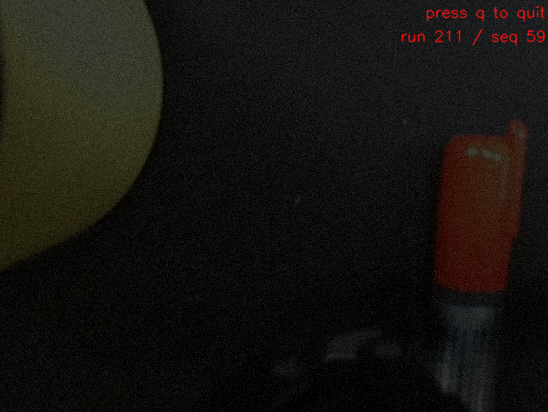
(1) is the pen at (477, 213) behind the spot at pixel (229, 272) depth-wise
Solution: No
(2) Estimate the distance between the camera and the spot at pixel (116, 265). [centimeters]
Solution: 18.9 cm
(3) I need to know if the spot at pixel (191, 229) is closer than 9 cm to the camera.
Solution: No
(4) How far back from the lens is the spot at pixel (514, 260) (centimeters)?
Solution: 17.1 cm
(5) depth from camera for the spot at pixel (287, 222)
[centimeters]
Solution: 18.0 cm
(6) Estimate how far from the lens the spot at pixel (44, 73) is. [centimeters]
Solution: 11.0 cm
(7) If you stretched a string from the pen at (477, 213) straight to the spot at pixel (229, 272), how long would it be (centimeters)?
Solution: 6.8 cm
